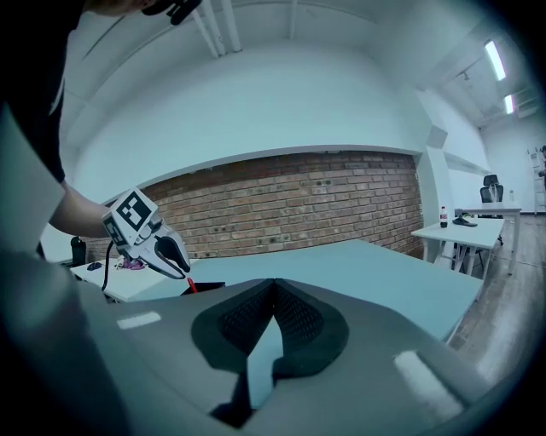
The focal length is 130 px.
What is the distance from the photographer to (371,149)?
2.474ft

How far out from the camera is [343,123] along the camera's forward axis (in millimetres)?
703

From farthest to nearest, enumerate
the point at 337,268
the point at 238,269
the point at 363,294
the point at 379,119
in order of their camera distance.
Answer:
1. the point at 379,119
2. the point at 238,269
3. the point at 337,268
4. the point at 363,294

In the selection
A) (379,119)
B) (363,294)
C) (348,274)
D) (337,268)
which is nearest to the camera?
(363,294)

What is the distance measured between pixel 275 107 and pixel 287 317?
1.023 m

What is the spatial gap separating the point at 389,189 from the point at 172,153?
1677mm

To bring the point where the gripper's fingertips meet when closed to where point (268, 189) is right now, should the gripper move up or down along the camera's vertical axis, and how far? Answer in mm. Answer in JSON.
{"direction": "up", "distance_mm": 240}

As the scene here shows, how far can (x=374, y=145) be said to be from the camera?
2.304 feet

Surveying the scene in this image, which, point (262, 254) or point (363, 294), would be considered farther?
point (262, 254)

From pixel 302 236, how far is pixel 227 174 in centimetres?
67.7

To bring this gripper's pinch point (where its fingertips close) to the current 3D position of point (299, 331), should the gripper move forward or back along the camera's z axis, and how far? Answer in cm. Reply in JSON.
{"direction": "back", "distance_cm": 3.6}

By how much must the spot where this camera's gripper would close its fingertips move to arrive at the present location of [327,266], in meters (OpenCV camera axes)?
(0.227, 0.161, 0.405)

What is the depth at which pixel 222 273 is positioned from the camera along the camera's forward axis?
57.3cm

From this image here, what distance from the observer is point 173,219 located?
87.5 cm

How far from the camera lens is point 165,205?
875mm

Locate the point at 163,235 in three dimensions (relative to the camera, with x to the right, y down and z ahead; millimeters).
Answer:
(-220, 36, 205)

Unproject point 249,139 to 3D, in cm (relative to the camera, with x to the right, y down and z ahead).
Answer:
(-16.3, -48.5, 72.2)

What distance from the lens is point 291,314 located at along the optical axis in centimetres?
8.0

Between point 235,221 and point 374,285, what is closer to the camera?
point 374,285

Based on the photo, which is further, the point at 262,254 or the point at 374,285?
the point at 262,254

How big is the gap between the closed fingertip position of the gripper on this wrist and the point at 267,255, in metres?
0.717

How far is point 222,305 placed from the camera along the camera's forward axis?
63 millimetres

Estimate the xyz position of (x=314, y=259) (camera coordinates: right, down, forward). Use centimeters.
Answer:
(19.7, 21.6, 62.8)

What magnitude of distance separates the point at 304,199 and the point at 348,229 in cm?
37.9

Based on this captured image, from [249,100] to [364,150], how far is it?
0.895 m

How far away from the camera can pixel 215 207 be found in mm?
868

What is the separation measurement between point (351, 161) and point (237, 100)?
938 millimetres
